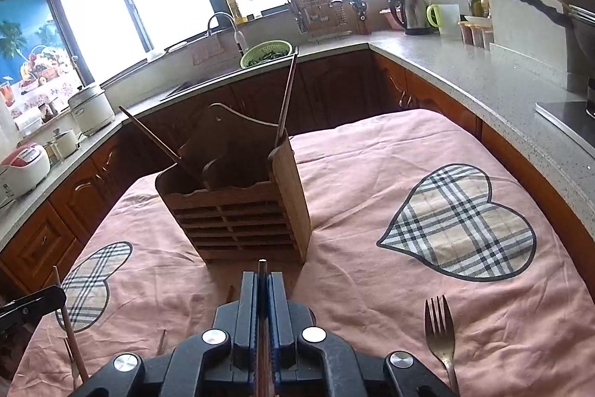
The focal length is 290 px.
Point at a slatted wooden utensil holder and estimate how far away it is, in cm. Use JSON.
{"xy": [248, 211], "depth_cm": 27.9}
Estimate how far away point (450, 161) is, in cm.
33.8
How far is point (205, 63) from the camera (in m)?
1.664
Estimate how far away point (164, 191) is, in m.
0.303
